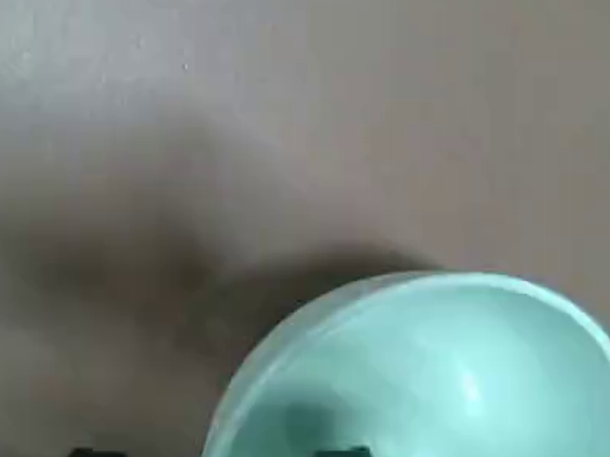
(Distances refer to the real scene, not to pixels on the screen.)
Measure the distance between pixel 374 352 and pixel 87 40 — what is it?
11.7 centimetres

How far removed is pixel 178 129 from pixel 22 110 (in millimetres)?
40

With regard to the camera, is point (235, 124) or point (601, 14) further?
point (601, 14)

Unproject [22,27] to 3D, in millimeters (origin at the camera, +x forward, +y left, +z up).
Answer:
(152, 71, 50)

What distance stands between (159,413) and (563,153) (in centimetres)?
15.3

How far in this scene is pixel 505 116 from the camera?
0.646ft

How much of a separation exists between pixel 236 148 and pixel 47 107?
0.167ft

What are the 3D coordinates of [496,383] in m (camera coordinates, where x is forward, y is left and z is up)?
(0.184, -0.057, -0.047)

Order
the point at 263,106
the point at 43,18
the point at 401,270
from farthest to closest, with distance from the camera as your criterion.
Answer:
the point at 401,270 → the point at 263,106 → the point at 43,18

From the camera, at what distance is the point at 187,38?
0.17 m

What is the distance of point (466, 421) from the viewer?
0.621 ft

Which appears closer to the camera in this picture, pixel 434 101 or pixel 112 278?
pixel 112 278

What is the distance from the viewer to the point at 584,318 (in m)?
0.16

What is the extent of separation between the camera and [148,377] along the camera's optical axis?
17.4 cm

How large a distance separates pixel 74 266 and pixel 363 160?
89 millimetres

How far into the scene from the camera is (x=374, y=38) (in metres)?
0.18

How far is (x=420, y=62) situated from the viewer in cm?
18.6

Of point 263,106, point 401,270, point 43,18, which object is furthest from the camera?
point 401,270

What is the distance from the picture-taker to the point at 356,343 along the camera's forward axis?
0.580 ft

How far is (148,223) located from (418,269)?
0.281 feet

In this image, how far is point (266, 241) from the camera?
0.587 ft

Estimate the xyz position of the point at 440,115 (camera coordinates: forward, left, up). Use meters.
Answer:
(0.190, -0.041, 0.034)

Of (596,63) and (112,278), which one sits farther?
(596,63)
